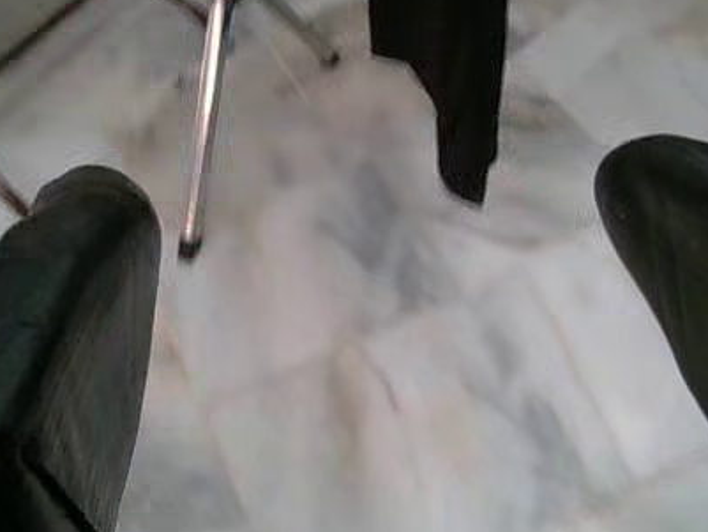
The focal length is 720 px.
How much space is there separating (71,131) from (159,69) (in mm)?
192

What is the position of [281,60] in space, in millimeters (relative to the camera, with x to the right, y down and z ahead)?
(-125, -354, 1198)

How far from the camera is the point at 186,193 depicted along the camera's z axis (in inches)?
40.17

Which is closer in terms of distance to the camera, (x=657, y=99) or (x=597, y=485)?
(x=597, y=485)

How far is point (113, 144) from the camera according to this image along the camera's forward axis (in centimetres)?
108.4

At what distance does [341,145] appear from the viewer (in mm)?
1073

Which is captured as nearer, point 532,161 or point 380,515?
point 380,515

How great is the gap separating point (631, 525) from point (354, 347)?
34.9cm

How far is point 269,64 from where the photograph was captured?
1196 millimetres

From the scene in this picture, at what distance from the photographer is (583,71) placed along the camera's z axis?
116.6cm

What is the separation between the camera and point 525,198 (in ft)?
3.298

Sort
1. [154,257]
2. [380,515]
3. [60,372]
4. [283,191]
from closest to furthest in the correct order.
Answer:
1. [60,372]
2. [154,257]
3. [380,515]
4. [283,191]

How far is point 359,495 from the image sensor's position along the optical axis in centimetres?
77.2

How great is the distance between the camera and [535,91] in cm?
114.2

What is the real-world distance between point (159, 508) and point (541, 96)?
2.691ft

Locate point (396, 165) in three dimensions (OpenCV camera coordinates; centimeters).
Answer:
(6.2, -15.0, 104.8)

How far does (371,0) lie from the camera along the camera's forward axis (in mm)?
871

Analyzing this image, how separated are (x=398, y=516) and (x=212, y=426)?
0.750 ft

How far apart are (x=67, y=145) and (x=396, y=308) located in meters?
0.585

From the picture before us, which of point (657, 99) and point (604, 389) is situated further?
point (657, 99)

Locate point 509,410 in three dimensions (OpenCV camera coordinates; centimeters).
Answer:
(17.5, 16.2, 82.4)

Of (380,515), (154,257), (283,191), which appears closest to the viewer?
(154,257)

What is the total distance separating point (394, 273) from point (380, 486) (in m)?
0.278
